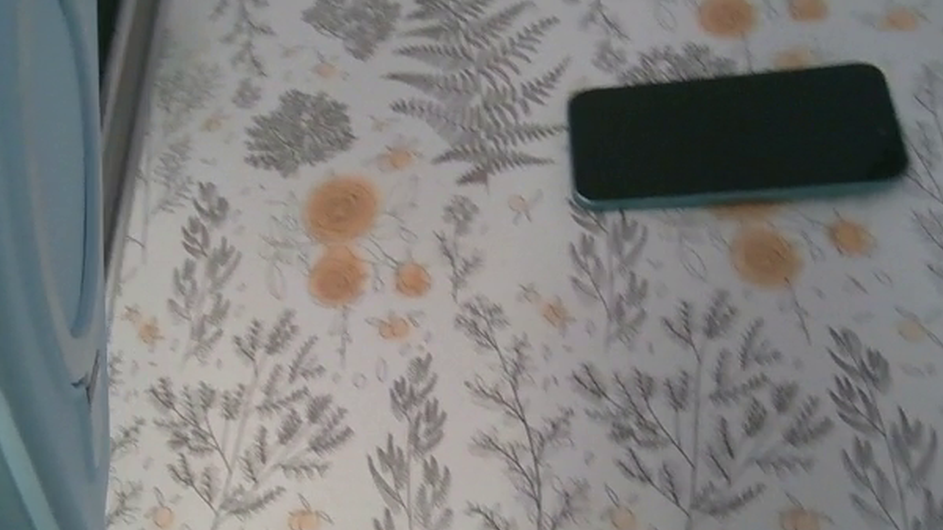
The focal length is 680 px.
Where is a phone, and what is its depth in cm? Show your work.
Position in the image: (788, 134)
Edges: (570, 155), (897, 123)
Size in the image = sqrt((897 - 570)**2 + (155 - 123)**2) = 329 px
Real size ~ 14.7 cm
Depth = focal length * real size / size in the image = 680 * 14.7 / 329 = 30.4 cm
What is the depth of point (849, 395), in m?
0.280
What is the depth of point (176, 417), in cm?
32.8
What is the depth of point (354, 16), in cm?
39.9
